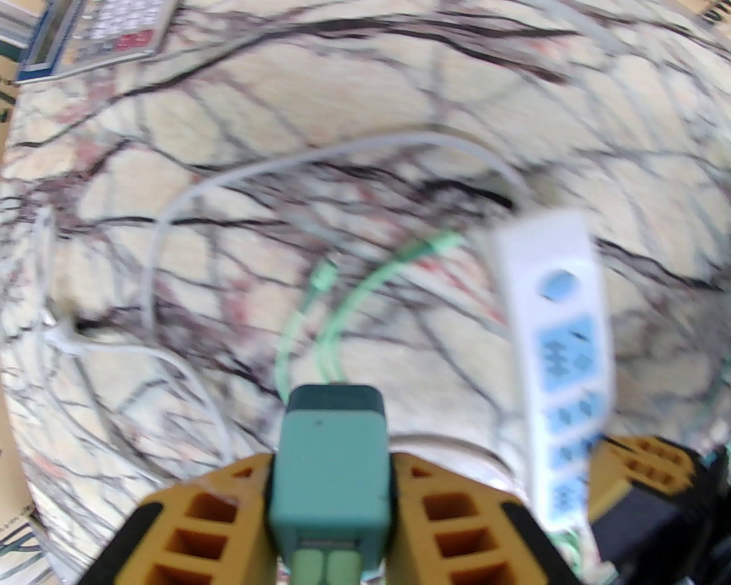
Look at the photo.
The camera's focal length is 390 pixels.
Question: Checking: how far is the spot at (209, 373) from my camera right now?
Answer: Depth: 9.0 inches.

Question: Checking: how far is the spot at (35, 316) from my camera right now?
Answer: Depth: 10.7 inches.

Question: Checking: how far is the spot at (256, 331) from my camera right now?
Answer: Depth: 8.6 inches.

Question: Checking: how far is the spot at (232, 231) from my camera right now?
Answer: Depth: 8.6 inches.

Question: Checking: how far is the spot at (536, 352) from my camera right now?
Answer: Depth: 6.2 inches.

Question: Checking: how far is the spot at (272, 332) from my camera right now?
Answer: Depth: 8.5 inches.

